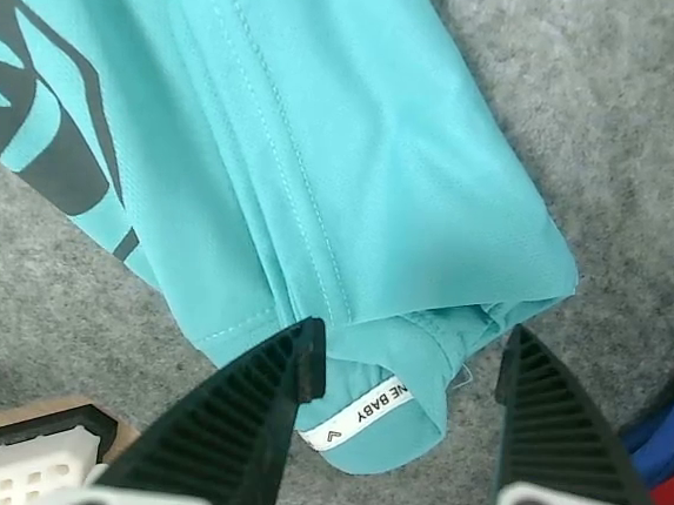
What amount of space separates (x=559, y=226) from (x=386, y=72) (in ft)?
0.27

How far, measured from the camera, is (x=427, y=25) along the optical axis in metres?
0.15

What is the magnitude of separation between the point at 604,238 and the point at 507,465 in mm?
131

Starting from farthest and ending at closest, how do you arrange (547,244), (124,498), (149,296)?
(149,296)
(547,244)
(124,498)

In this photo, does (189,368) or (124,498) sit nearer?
(124,498)

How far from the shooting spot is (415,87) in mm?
155

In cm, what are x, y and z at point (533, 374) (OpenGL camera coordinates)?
(4.0, -2.5, -10.6)

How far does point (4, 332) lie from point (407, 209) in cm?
15.0

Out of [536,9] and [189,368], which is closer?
[536,9]

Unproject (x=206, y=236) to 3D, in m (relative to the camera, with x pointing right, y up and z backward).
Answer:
(-0.041, 0.005, -0.168)

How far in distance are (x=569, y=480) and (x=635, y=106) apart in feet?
0.46

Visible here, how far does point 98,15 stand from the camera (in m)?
0.16

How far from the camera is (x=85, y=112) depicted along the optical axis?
0.534 ft

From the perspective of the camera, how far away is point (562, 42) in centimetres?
16.5

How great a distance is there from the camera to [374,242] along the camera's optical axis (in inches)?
6.61

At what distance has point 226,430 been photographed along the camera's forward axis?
0.09 metres

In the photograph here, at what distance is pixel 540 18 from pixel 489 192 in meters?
0.06

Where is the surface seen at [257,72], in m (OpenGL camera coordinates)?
(-0.023, 0.053, -0.157)

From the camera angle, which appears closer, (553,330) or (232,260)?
(232,260)

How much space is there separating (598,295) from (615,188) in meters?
0.04

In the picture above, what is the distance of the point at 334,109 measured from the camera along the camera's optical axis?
158 millimetres

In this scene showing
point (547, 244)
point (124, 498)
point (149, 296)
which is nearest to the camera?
point (124, 498)

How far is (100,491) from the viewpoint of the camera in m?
0.07
